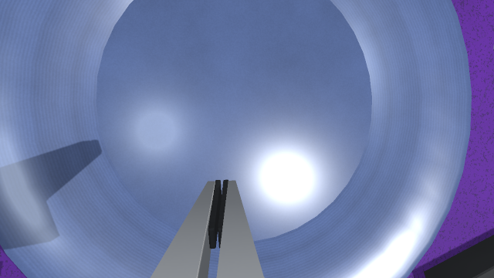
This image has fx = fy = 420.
(1) Sideways adjustment for the plate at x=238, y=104, in millimetres?
Solution: 2 millimetres to the right
(2) Fingertips to the surface at x=385, y=77: how far, in millimetres?
Solution: roughly 153 millimetres
(3) Alignment to the surface at x=312, y=259, two components please: lateral and vertical. Use millimetres.
Solution: 42 millimetres to the right, 87 millimetres down
(4) By how much should the gripper move forward to bring its tips level with the plate, in millimetres?
Solution: roughly 102 millimetres
(5) How far the fingers are from the surface at x=403, y=125, in millimetres?
Solution: roughly 152 millimetres
